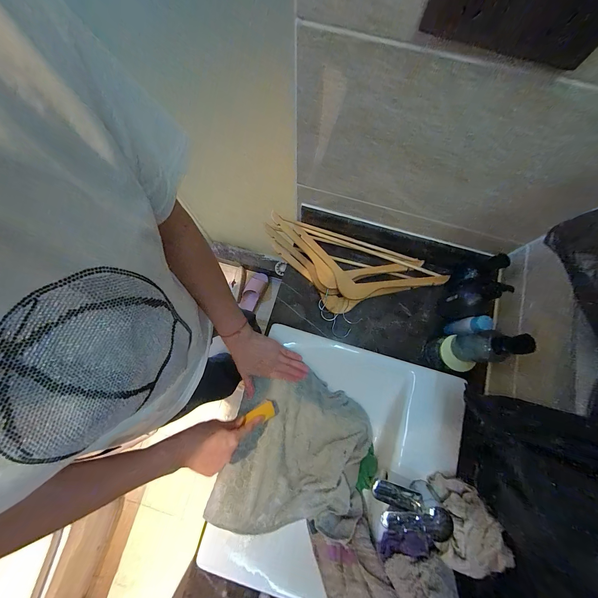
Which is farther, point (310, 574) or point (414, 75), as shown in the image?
point (310, 574)

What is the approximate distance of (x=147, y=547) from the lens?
3.560 feet

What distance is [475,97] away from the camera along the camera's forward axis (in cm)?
30.8

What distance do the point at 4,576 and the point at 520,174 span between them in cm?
177.7

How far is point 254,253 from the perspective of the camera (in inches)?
49.22

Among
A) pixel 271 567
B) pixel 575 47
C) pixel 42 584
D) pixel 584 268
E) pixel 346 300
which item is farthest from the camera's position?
pixel 42 584

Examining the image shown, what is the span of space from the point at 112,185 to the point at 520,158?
0.50 meters

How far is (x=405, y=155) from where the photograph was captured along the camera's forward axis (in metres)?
0.42

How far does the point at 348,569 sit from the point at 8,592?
119.3cm

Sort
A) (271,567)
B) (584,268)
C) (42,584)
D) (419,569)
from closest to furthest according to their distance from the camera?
(584,268) → (419,569) → (271,567) → (42,584)

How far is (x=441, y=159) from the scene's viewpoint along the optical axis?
41.0 centimetres

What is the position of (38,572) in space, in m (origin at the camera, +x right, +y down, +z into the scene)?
(-0.888, 0.931, 0.890)

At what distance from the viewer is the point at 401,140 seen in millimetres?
399

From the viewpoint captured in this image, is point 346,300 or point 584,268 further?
point 346,300

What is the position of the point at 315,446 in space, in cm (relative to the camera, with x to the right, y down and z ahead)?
(3.6, 31.4, 55.8)

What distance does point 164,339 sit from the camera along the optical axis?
0.831ft

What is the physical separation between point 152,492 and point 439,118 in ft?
5.24

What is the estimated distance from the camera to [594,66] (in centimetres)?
25.3

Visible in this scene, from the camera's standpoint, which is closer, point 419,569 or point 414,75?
point 414,75

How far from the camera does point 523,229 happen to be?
48.6cm

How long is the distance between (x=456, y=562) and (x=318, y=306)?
51.1 centimetres

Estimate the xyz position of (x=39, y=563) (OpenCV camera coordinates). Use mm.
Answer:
(-899, 917, 906)

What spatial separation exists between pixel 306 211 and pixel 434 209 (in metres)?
0.29
